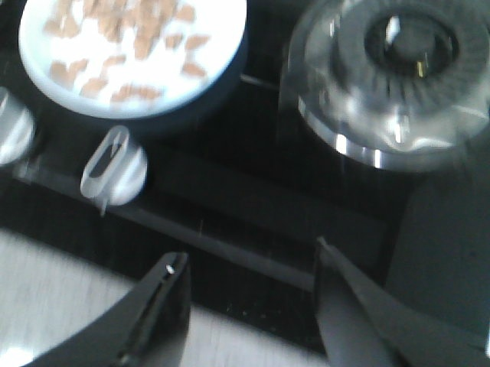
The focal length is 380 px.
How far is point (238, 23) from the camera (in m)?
0.31
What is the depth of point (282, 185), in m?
0.28
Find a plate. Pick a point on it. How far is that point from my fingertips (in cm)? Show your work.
Where the fingertips would meet: at (252, 277), depth ≈ 11.7 cm
Plate: at (220, 18), depth ≈ 33.1 cm
Forward = object depth - fingertip depth = 33.1 - 11.7 = 21.4 cm
Right of the fingertips ≈ -2.3 cm
Down from the fingertips ≈ -16.8 cm
Total distance = √(forward² + right² + down²) = √(21.4² + (-2.3)² + (-16.8)²) = 27.3 cm
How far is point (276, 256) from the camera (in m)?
0.26
